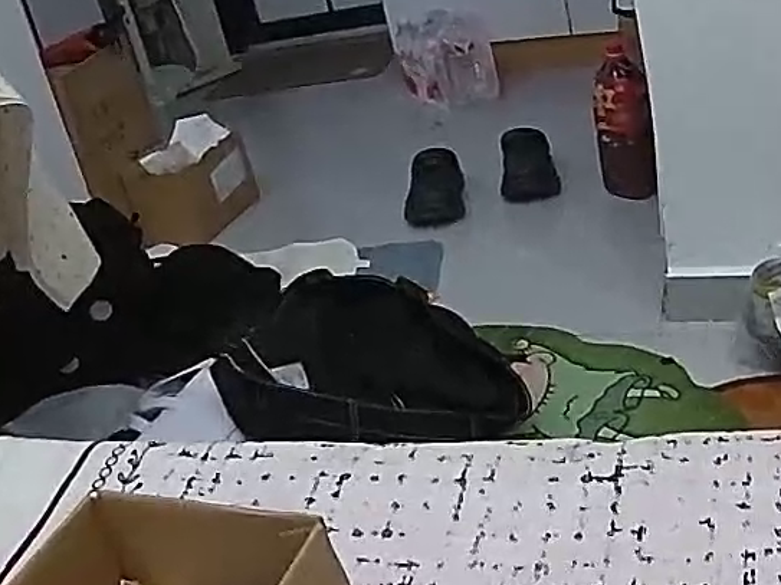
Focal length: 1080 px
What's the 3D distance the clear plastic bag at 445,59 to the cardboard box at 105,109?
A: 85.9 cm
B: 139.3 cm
A
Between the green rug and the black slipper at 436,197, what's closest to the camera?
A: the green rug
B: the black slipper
A
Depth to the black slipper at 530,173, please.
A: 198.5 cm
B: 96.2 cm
A
